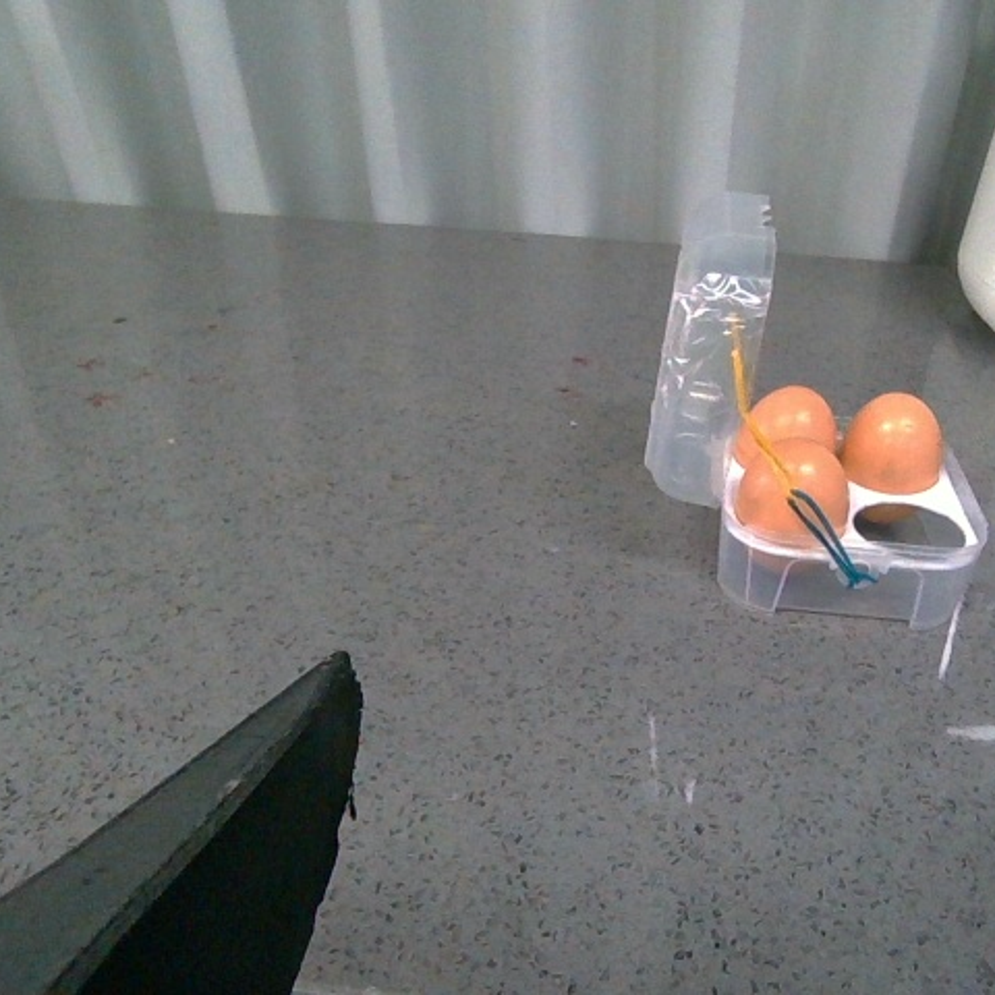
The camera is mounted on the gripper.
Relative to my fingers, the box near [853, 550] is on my right.
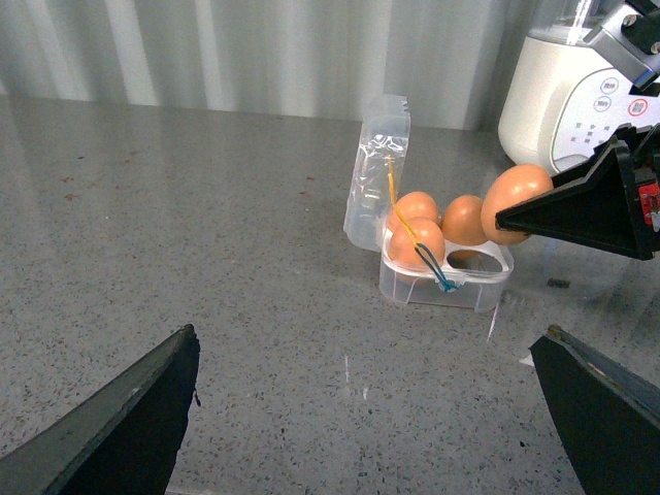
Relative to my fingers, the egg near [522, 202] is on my right.
